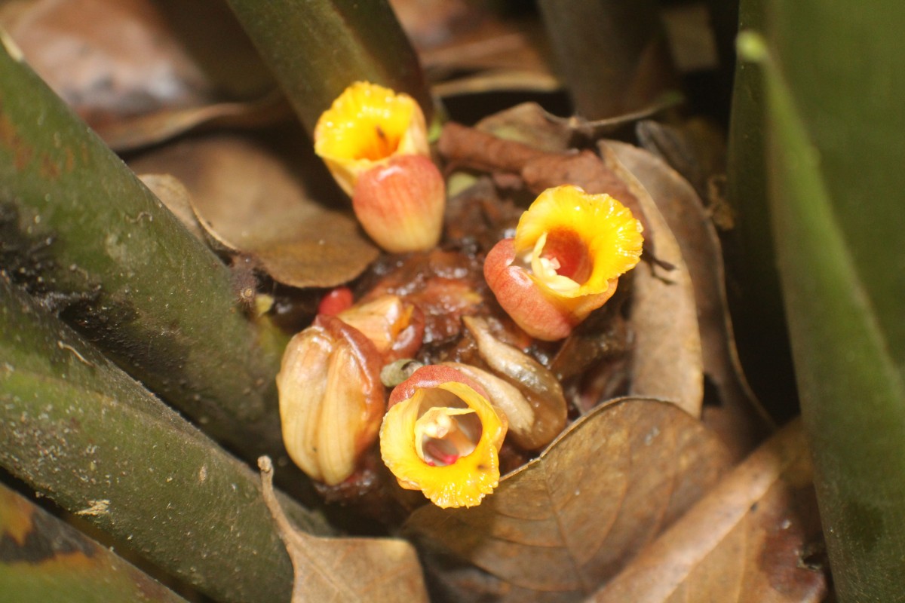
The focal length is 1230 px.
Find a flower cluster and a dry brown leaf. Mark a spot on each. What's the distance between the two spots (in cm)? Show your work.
Flower cluster: pixel (389, 325), depth ≈ 20.0 cm
Dry brown leaf: pixel (705, 286), depth ≈ 21.9 cm
Gap in the image plane ≈ 5.6 cm
Depth gap = 21.9 − 20.0 = 1.9 cm
Total distance = √(gap in the image plane² + depth gap²) = √(5.6² + 1.9²) = 5.9 cm
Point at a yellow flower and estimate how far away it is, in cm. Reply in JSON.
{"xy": [385, 166], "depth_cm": 20.7}
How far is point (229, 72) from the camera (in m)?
0.265
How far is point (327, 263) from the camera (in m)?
0.212
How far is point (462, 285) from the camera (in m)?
0.212
